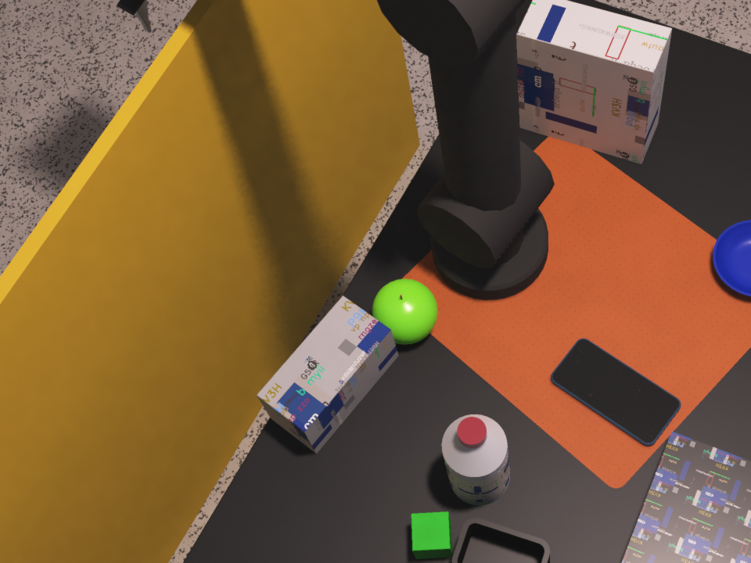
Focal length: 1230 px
### Estimate the distance that separates the bottle located at (x=476, y=459) and the box located at (x=591, y=77).
1) 0.28 m
2) 0.80 m
3) 1.34 m
4) 0.47 m
4

### Has the surface at (x=486, y=487) got more than 2.7 m of space between it and the camera?
1) No
2) Yes
1

### Give me the range from the camera to the surface at (x=680, y=514).
1) 1.33 m
2) 0.69 m
1

### Could you tell me how far apart the surface at (x=409, y=55) and the cube located at (x=432, y=535) really are?
1) 1.30 m
2) 2.80 m
1

### Quick one: depth of the cube located at (x=432, y=535)?
1) 0.70 m
2) 1.33 m
3) 2.55 m
2

### how far between the surface at (x=316, y=537) and the surface at (x=727, y=145)
1) 1.08 m
2) 0.71 m
2

